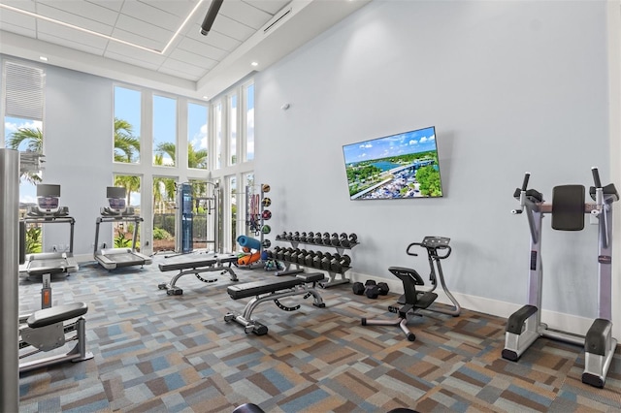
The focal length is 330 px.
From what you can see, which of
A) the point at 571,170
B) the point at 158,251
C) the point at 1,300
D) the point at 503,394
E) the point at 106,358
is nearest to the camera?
the point at 1,300

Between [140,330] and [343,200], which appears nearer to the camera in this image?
[140,330]

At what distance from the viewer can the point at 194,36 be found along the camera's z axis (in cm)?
616

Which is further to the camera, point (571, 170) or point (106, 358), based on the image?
point (571, 170)

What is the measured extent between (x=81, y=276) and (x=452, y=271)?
5.90 m

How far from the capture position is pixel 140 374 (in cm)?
221

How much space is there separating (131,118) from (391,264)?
7.27m

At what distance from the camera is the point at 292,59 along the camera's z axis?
6.16m

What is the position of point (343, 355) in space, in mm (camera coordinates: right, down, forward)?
(250, 1146, 2502)

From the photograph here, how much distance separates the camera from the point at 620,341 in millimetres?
2637

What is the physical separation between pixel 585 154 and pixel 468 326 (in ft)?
6.06

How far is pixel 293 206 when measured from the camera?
6.14 metres

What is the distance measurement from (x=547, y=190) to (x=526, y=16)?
172 cm

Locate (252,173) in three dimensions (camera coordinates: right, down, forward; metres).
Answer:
(-1.38, -0.80, 7.75)

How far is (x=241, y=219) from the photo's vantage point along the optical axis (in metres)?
8.21

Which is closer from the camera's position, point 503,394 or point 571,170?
point 503,394

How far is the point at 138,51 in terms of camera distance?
22.3ft

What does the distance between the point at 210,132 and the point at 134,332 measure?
23.9 feet

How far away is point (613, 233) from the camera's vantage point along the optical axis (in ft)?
8.79

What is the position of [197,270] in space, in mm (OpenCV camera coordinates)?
(-1661, 934, 4777)

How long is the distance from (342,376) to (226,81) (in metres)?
7.44

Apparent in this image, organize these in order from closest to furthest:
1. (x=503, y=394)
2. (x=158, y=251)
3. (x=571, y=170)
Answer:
(x=503, y=394) → (x=571, y=170) → (x=158, y=251)

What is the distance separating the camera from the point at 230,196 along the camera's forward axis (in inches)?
341
